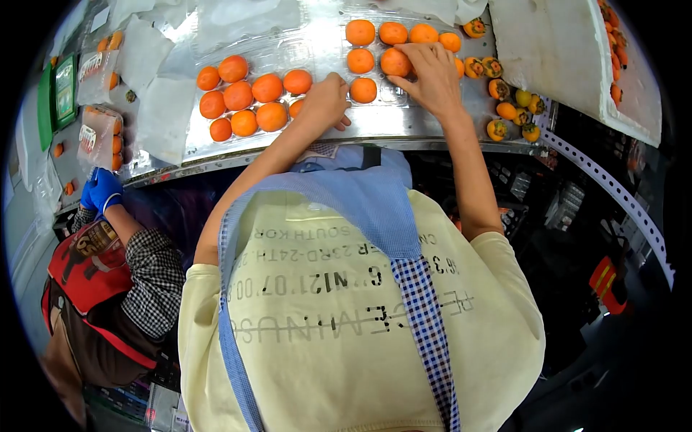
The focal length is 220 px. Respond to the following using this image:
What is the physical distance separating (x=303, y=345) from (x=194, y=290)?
161mm

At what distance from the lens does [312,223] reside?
0.192 metres

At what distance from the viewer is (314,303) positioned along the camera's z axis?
144 mm

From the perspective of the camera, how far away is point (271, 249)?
16.6cm

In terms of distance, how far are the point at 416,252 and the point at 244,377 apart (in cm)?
16.2

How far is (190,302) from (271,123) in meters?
0.293

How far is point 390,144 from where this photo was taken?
1.280 ft

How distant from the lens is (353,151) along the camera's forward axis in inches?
12.97

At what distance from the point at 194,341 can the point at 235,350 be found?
0.053 m

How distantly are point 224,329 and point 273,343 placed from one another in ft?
0.180

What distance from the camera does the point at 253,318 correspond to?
13.5 cm

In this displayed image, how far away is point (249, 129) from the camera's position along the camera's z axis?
340 millimetres

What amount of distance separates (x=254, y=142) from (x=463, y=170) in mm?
369

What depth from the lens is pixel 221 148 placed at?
383 mm

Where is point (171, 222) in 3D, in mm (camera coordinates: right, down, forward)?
(-429, 21, 435)

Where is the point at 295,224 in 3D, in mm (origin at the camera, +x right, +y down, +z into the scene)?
(-41, 9, 191)

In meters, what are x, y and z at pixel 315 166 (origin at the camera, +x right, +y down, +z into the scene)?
(-0.038, -0.066, 0.303)

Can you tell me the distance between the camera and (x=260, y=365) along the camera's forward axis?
0.117 m
